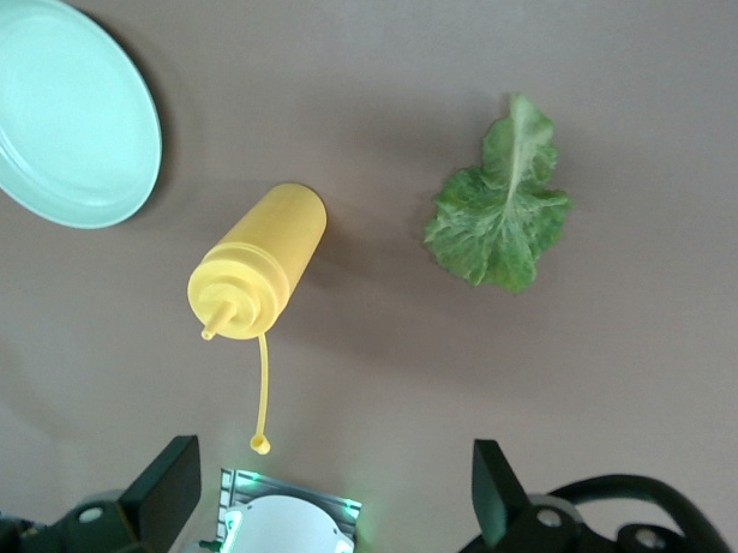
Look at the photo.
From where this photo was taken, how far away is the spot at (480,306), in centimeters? 46.2
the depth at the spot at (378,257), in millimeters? 454
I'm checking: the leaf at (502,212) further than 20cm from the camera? Yes.
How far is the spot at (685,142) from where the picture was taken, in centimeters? 36.7
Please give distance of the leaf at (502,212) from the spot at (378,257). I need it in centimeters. 12.4
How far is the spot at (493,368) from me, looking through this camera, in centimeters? 49.3
